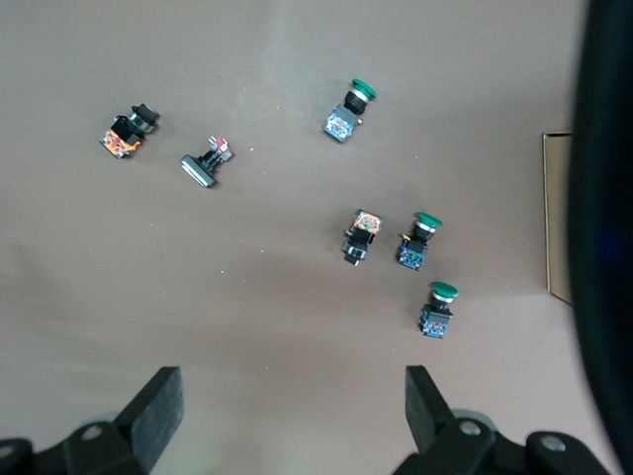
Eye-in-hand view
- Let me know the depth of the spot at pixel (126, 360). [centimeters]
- 59.1 centimeters
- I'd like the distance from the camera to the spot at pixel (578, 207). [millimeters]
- 444 millimeters
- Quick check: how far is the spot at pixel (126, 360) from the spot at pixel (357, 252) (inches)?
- 15.6 inches
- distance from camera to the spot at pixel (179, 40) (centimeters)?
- 49.4 centimeters
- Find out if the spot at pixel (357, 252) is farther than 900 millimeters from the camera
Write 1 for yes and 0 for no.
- 0
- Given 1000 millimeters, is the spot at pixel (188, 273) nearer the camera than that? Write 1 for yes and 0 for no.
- 1
